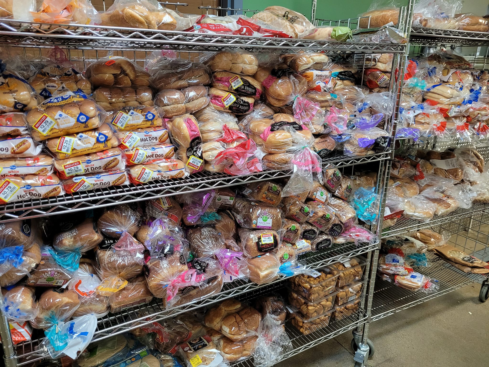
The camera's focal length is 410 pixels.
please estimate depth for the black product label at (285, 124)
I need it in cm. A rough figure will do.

147 centimetres

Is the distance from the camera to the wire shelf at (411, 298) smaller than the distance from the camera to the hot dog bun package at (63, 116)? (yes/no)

No

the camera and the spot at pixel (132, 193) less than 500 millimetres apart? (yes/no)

No

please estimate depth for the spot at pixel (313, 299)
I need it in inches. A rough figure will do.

69 inches

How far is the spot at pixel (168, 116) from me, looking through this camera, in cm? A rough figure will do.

141 centimetres

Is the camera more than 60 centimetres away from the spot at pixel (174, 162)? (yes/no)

Yes

